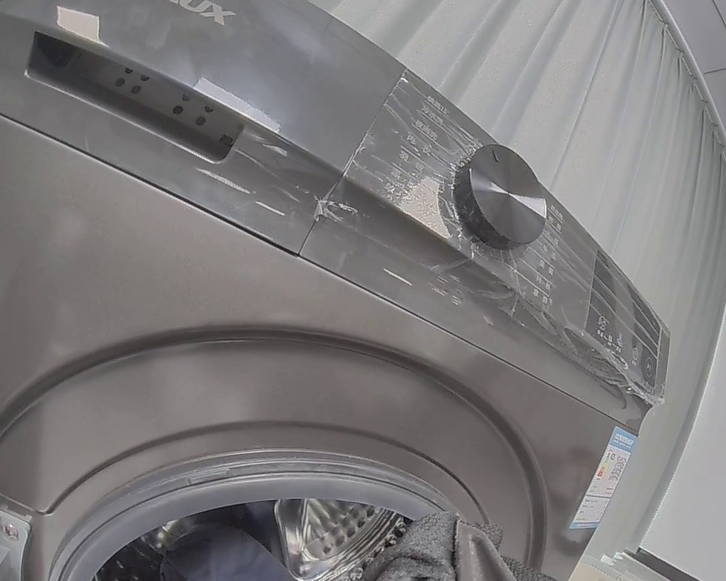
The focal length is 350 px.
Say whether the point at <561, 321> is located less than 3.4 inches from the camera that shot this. No.
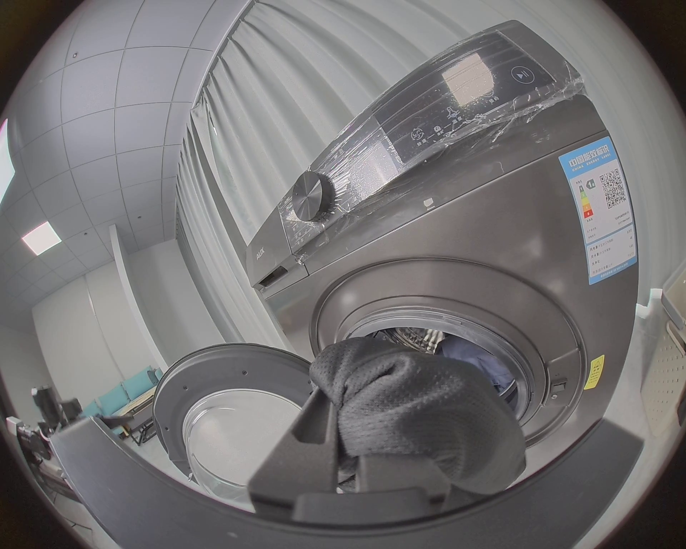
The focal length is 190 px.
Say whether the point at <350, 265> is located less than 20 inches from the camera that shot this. Yes.
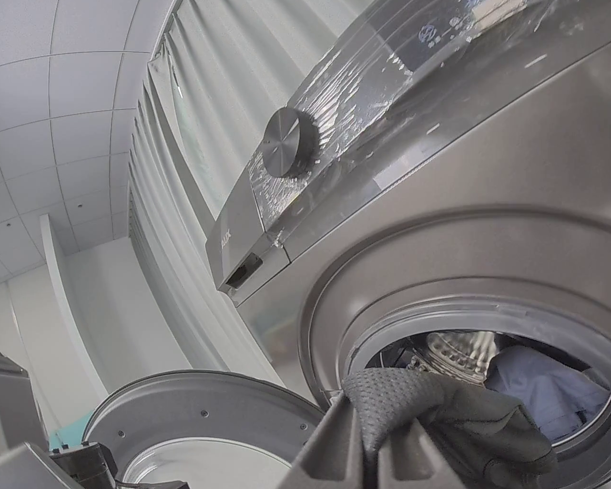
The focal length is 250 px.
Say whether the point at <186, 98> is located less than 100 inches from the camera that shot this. Yes.
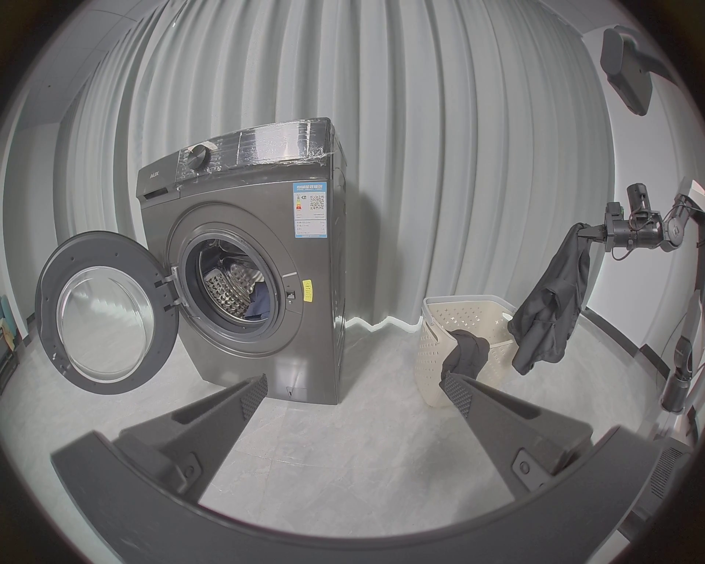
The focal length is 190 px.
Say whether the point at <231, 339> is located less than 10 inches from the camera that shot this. No.
